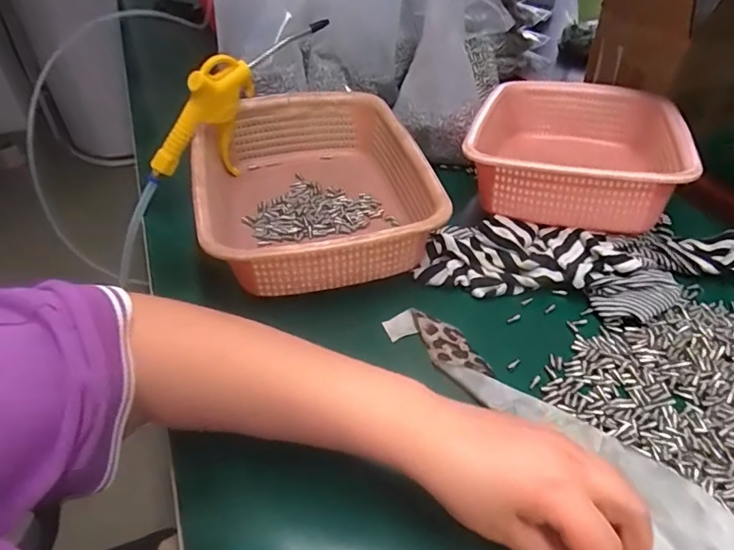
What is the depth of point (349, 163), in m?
0.48
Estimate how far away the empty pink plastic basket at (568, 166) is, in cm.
57.4
